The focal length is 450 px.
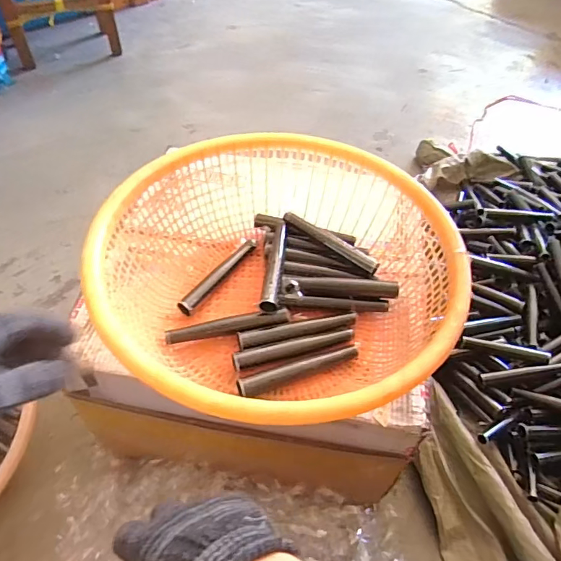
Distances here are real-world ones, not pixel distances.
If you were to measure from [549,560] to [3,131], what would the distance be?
1532mm

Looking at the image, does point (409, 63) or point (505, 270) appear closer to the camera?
point (505, 270)

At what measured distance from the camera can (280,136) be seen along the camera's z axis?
2.038ft

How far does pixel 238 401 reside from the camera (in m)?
0.38

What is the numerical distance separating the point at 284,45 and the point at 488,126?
2.647ft

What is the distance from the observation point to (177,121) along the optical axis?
137.8 cm

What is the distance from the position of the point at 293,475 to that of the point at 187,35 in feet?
5.28

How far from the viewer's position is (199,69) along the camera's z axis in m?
1.55

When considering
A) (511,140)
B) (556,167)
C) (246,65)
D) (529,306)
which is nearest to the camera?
(529,306)

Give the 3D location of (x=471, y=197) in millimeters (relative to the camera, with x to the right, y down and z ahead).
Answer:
(478, -209, 1133)

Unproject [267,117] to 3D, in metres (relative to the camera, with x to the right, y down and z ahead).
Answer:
(-0.039, -0.502, 1.396)

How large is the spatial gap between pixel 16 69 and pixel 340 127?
3.411ft

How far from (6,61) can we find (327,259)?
1.34m

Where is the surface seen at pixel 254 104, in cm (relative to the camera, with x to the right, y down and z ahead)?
(-8.3, -55.7, 143.3)

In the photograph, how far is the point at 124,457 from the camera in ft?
2.28

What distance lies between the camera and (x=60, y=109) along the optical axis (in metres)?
1.35

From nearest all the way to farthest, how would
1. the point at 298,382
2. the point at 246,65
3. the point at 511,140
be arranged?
the point at 298,382 < the point at 511,140 < the point at 246,65

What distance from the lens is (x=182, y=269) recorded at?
2.036 ft

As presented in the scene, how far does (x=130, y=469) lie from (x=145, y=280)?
31.7 cm

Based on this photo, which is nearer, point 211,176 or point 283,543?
point 283,543

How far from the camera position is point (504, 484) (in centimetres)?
68.5

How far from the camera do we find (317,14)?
185.7 centimetres
